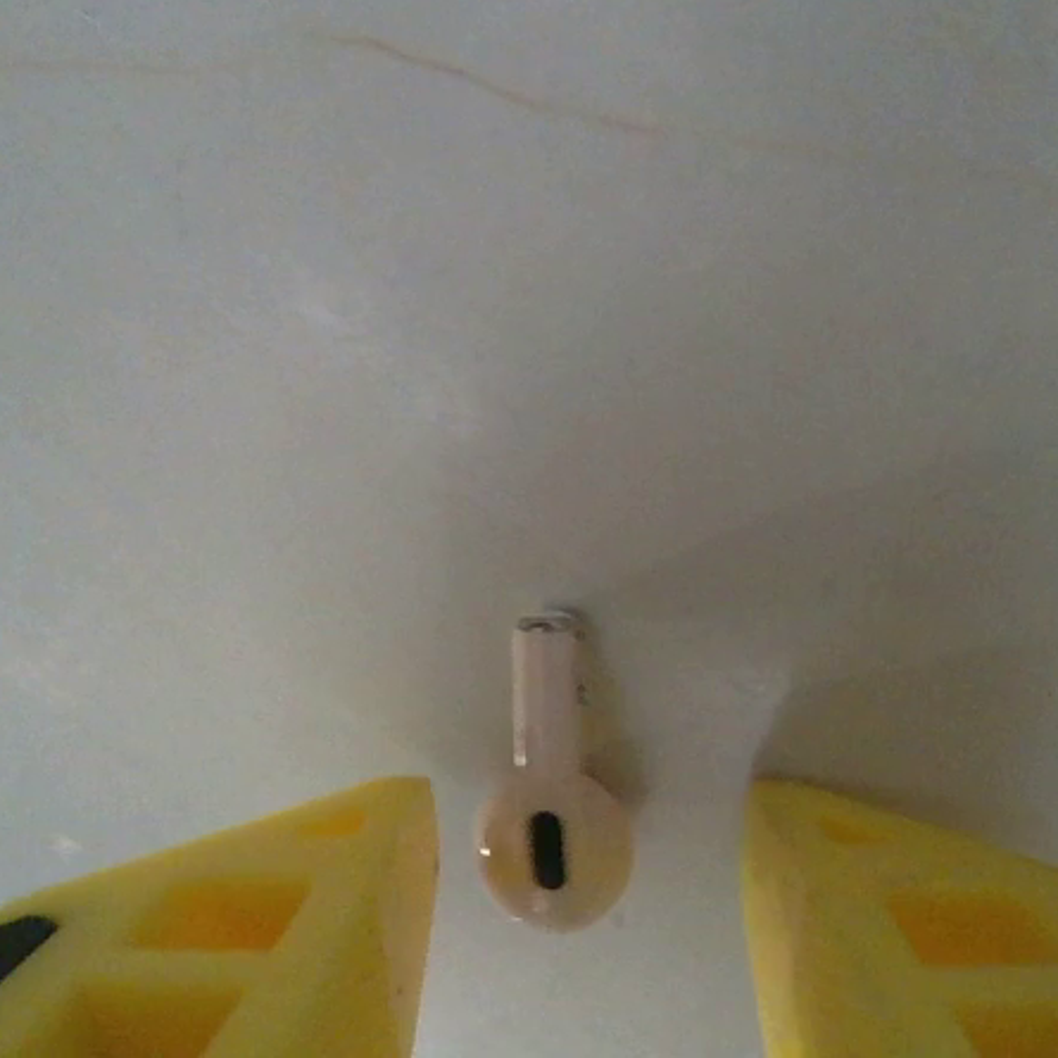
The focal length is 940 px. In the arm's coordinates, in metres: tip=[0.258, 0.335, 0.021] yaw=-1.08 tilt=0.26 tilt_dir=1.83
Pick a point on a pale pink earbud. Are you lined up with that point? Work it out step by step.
Pale pink earbud: pixel (548, 821)
Spot straight below the gripper: (590, 822)
Error right in the picture ≈ -0.003 m
Error up in the picture ≈ 0.004 m
Picture right, in the arm's axes = (cos(yaw), sin(yaw)) = (cos(-1.08), sin(-1.08)) = (0.471, -0.882)
Picture up, in the arm's axes = (-sin(yaw), cos(yaw)) = (0.882, 0.471)
Move = error right * picture right + error up * picture up = -0.003 * (0.471, -0.882) + 0.004 * (0.882, 0.471) = (0.002, 0.005) m
New position = tip + move = (0.258, 0.335) + (0.002, 0.005) = (0.260, 0.340) m
Distance to move = sqrt(0.002^2 + 0.005^2) = 0.005 m
Lined up (within 0.02 m)? 0.005 < 0.02, so yes
